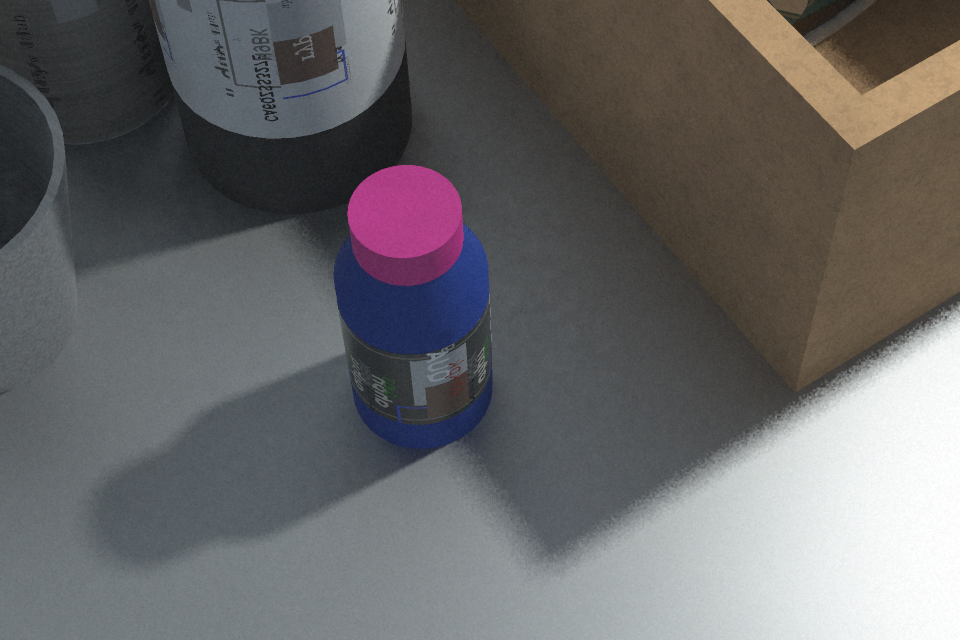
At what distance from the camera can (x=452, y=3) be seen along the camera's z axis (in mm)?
633

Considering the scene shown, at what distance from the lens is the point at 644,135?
55.0 centimetres

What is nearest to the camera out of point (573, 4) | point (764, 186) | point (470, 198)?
point (764, 186)

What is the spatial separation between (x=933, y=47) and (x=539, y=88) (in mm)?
135

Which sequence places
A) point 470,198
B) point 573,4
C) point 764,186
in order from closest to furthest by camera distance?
point 764,186 → point 573,4 → point 470,198

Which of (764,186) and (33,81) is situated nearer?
(764,186)

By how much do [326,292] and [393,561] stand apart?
96 millimetres

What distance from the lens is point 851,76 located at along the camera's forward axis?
0.61 meters

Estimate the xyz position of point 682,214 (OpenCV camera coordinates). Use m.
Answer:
(0.062, -0.032, 0.554)

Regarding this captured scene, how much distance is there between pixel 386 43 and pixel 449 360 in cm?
10.7

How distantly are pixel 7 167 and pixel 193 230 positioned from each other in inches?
2.49

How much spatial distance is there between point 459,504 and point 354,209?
10.4 cm

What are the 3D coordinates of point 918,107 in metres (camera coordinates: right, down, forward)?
(0.110, -0.053, 0.452)

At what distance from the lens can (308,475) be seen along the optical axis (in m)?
0.54

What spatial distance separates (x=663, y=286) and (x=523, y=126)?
78 mm

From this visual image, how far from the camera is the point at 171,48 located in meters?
0.54

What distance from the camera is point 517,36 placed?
60.0 centimetres

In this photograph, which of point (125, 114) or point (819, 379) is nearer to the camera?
point (819, 379)

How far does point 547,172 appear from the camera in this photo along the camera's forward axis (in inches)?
23.35

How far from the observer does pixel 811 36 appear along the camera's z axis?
61.1 cm

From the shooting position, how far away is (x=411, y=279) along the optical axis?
0.47 meters

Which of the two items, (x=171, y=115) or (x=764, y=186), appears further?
(x=171, y=115)

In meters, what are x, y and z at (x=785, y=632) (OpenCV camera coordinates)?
(0.086, 0.087, 0.506)
